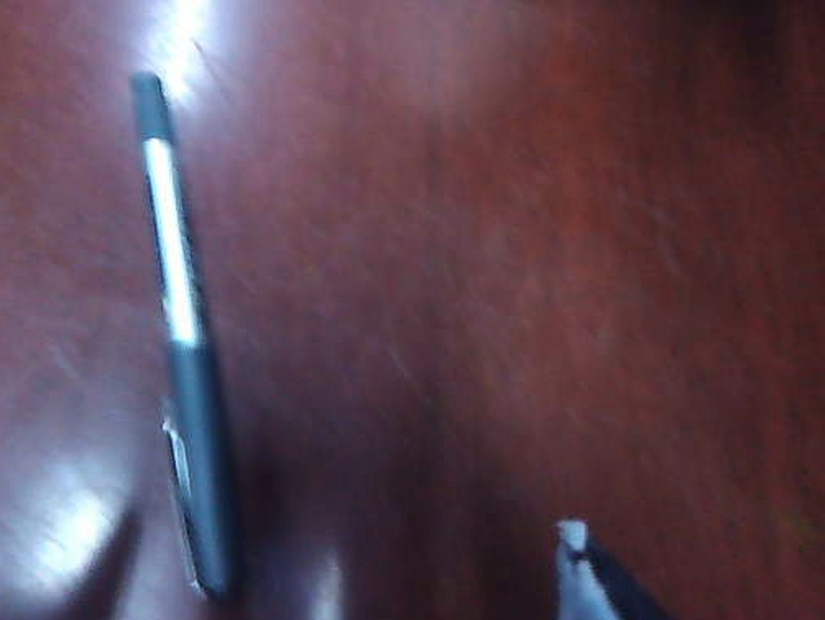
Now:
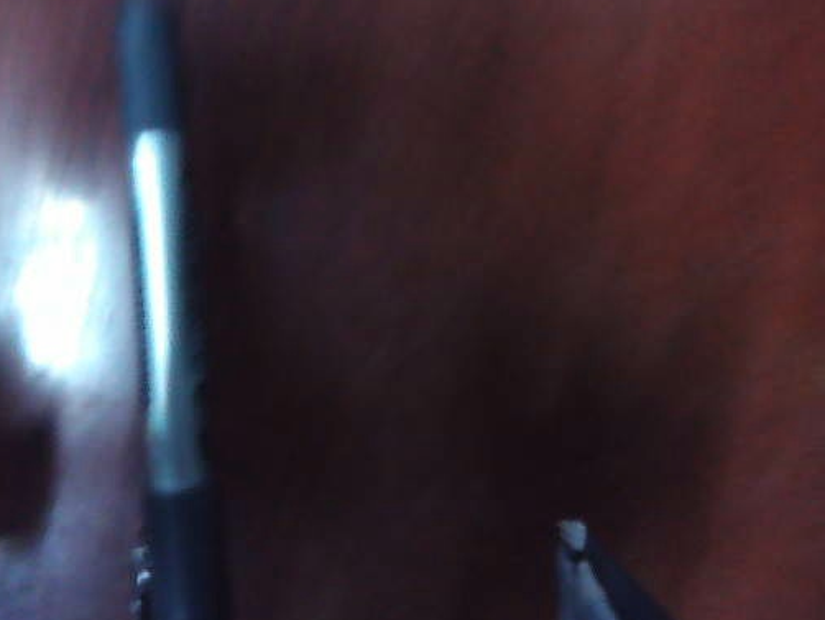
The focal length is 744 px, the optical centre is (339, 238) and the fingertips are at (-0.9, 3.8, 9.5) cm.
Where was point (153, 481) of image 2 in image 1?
[174, 344]
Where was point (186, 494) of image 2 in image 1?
[195, 349]
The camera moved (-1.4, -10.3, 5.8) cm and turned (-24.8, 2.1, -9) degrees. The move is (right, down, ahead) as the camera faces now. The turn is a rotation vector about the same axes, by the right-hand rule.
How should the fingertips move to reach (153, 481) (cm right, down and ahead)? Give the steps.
Match in image 1: (174, 344)
Lens distortion: small
Corrected for the turn = (174, 344) rotated by (24.8, -2.1, 9) degrees = (148, -16)
Shift in y = -16 - 481 = -497 px
Pixels from centre = -16 - 238 = -254 px
Depth = (focal length * move down - pixels from centre * move ahead) / shift = (744 * (-10.3) - (-254) * 5.8) / (-497) = (-7663.2 - (-1473.2)) / (-497) = -6190 / (-497) = 12.5 cm
Right of the camera = (x - centre x) * depth / focal length = (153 - 339) * 12.5 / 744 = -3.1 cm
Down from the camera = (y - centre y) * depth / focal length = (481 - 238) * 12.5 / 744 = 4.1 cm
Offset = (right, down, depth) - fingertips = (-3.1, 4.1, 12.5) - (-0.9, 3.8, 9.5) = (-2.2, 0.3, 3.0) cm
Between the fingers? no
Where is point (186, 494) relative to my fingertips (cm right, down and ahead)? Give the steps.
Match in image 1: (195, 349)
Lens distortion: small
Corrected for the turn = (195, 349) rotated by (24.8, -2.1, 9) degrees = (170, -7)
Shift in y = -7 - 494 = -501 px
Pixels from centre = -7 - 238 = -245 px
Depth = (focal length * move down - pixels from centre * move ahead) / shift = (744 * (-10.3) - (-245) * 5.8) / (-501) = (-7663.2 - (-1421)) / (-501) = -6242.2 / (-501) = 12.5 cm
Right of the camera = (x - centre x) * depth / focal length = (186 - 339) * 12.5 / 744 = -2.6 cm
Down from the camera = (y - centre y) * depth / focal length = (494 - 238) * 12.5 / 744 = 4.3 cm
Offset = (right, down, depth) - fingertips = (-2.6, 4.3, 12.5) - (-0.9, 3.8, 9.5) = (-1.7, 0.5, 3.0) cm
Between the fingers? no
